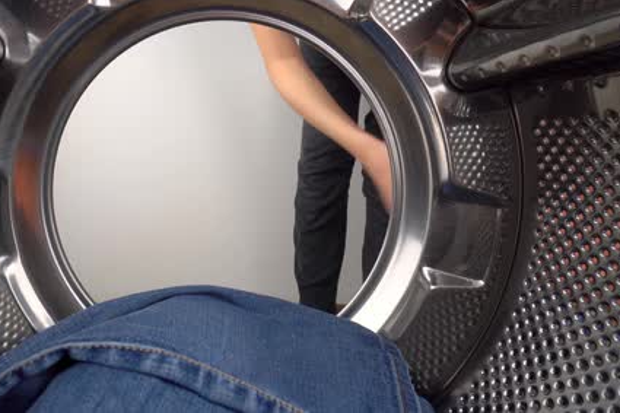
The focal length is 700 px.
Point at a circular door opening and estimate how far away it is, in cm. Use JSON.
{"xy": [222, 170], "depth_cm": 66.3}
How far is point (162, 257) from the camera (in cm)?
67.0
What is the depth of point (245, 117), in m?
0.645
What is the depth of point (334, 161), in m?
0.585
